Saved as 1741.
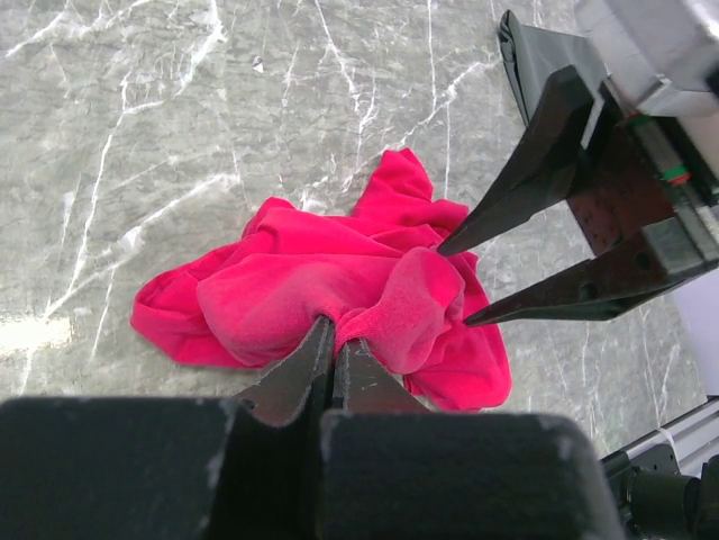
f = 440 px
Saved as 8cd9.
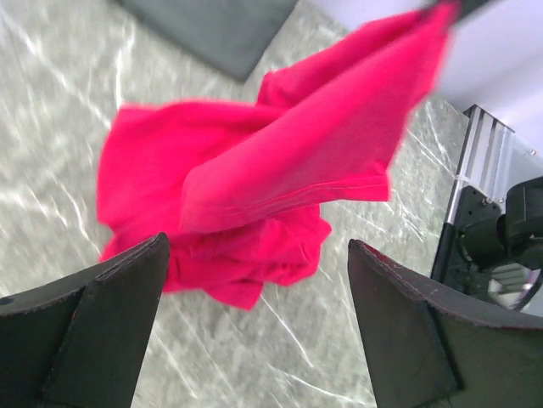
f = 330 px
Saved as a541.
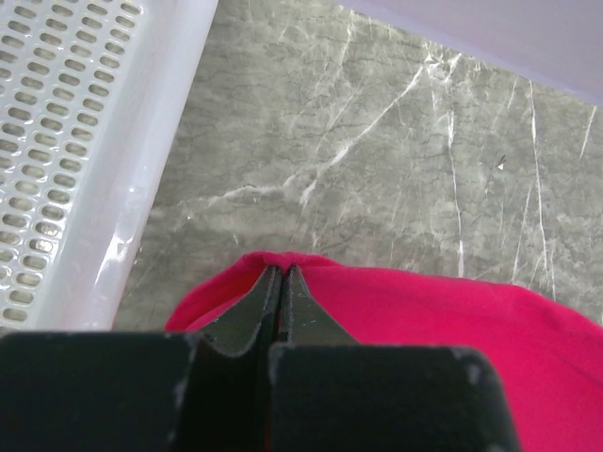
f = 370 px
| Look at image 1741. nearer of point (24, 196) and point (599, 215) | point (599, 215) |
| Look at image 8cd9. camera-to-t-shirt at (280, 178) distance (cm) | 17.4 |
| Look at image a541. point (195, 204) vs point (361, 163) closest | point (195, 204) |
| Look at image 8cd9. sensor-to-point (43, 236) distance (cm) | 30.4 |
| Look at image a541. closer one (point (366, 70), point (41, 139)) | point (41, 139) |
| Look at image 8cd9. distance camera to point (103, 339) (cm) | 9.3 |
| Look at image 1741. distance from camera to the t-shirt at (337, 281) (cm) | 23.2 |
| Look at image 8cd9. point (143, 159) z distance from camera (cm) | 30.4 |
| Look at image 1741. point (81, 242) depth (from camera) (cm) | 27.4 |
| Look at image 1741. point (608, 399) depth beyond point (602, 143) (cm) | 31.2 |
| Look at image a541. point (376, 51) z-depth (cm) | 29.2 |
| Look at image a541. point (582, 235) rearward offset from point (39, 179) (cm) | 15.4 |
